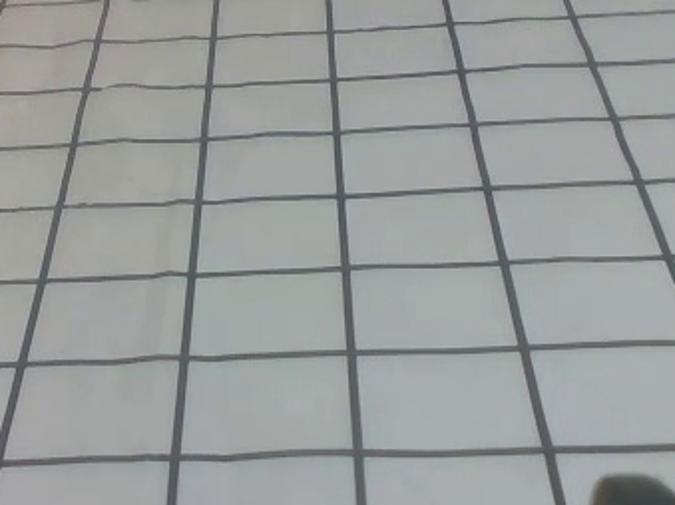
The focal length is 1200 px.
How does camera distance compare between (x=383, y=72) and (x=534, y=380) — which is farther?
(x=383, y=72)

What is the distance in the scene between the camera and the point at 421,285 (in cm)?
36.3

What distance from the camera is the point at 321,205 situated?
15.65 inches

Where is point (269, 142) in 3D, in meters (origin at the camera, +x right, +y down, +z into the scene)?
(-0.024, -0.039, 0.430)

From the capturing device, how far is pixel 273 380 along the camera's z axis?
331 mm

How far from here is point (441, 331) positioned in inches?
13.67

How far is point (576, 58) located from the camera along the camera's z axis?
0.469 meters

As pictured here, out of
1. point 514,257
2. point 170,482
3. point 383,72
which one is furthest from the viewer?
point 383,72

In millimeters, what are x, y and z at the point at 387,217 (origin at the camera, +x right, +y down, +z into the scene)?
(16, -11, 392)

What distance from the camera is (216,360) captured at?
338 mm

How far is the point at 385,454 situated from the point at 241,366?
0.051 m

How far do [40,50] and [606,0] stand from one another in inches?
8.98

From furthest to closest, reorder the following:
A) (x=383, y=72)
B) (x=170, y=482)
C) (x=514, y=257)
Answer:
(x=383, y=72) → (x=514, y=257) → (x=170, y=482)

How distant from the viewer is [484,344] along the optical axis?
0.342 meters

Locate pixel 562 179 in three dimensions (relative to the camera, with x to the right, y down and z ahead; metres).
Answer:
(0.073, -0.023, 0.406)

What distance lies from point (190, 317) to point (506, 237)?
0.102 metres

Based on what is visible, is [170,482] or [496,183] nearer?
[170,482]

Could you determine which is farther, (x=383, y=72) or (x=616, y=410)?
(x=383, y=72)

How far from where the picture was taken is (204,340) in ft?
1.131

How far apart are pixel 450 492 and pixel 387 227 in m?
0.112

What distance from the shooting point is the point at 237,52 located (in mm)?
483

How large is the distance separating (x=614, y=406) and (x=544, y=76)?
17.3 centimetres

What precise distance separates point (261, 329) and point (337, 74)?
5.89 inches
